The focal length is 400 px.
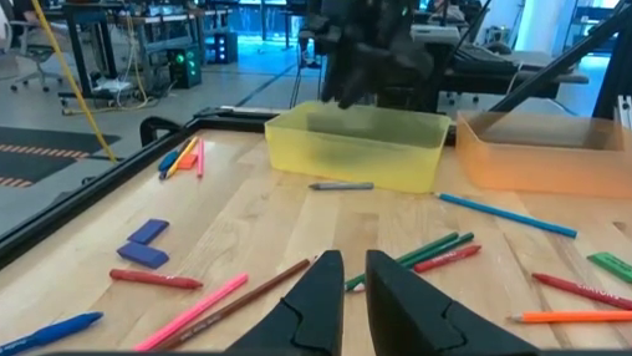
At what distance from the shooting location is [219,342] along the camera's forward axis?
0.295 m

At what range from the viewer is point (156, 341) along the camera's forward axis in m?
0.290

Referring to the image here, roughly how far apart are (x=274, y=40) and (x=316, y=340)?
6.010m

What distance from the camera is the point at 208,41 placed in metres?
5.660

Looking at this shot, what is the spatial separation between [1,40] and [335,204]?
257.14 inches

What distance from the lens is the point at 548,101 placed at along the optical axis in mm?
1083

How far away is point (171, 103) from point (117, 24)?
91.4 cm

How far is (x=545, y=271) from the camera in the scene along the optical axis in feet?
1.259

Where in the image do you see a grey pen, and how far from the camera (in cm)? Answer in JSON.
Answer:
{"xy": [341, 186], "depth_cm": 55.2}

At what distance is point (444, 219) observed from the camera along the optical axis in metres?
0.478

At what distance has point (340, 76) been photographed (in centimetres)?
51.8

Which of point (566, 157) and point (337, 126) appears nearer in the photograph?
point (566, 157)

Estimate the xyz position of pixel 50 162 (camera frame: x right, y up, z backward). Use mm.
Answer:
(-1907, 111, -2891)

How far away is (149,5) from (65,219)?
4615 mm

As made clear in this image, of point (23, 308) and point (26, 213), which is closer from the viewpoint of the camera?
point (23, 308)

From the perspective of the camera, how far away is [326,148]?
1.886 feet

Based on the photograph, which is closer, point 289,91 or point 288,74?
point 289,91

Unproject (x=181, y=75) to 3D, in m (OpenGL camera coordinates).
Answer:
(-1.654, 1.254, -5.017)
